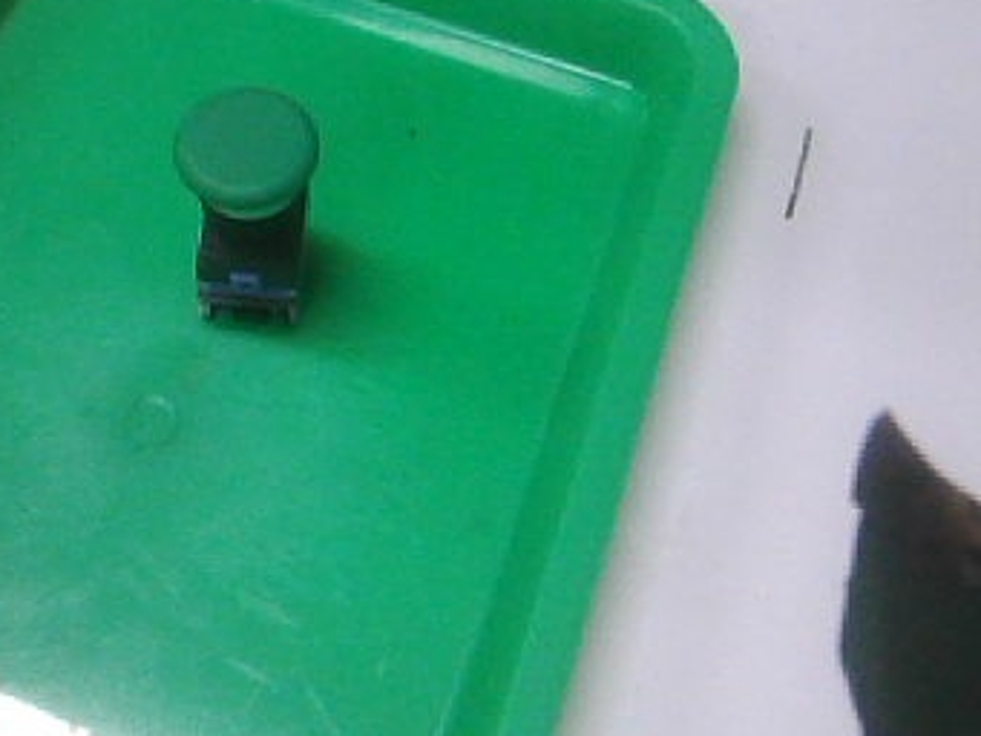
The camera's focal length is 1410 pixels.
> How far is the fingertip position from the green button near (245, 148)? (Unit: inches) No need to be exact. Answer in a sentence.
Distance from the claw tips to the green button near (245, 148) is estimated at 10 in.
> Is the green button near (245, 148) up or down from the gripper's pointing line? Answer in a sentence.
In the gripper frame, the vertical direction toward the green button near (245, 148) is down.
